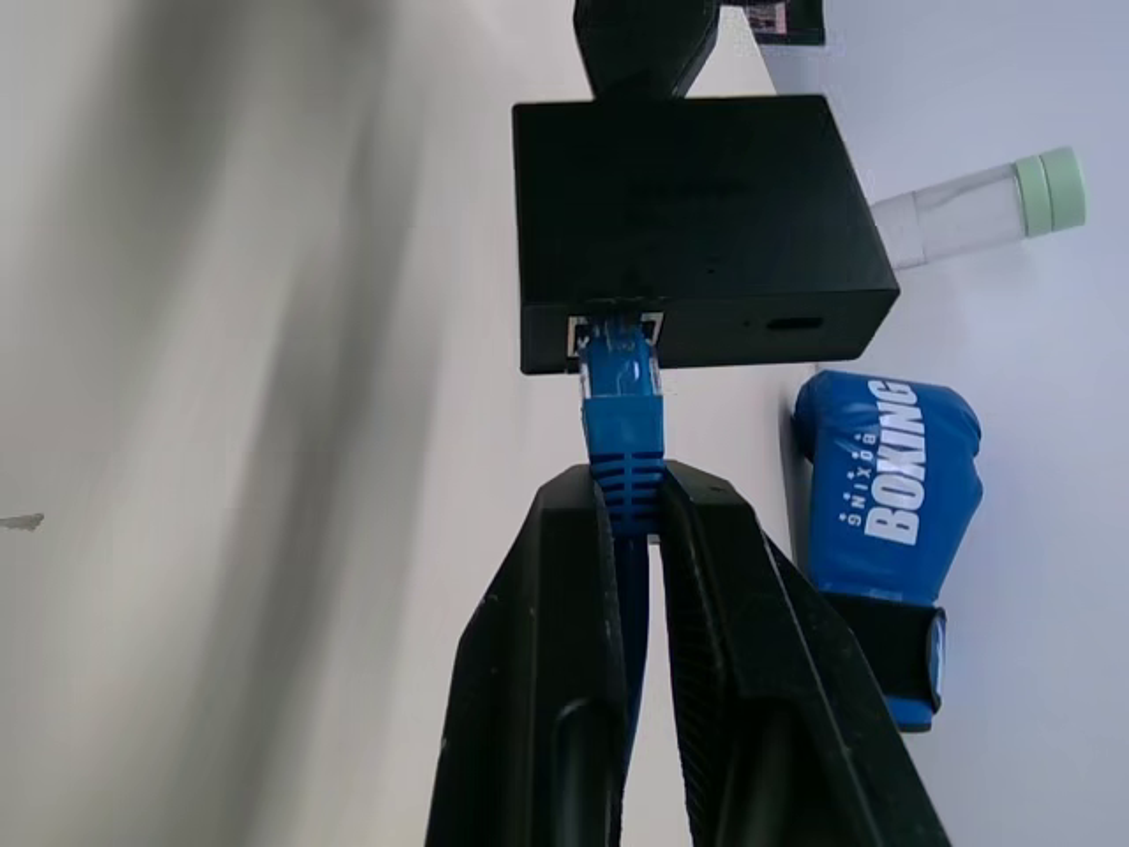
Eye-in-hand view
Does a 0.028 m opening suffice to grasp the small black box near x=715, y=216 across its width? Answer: no
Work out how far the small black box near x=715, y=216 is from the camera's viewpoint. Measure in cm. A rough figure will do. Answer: 11
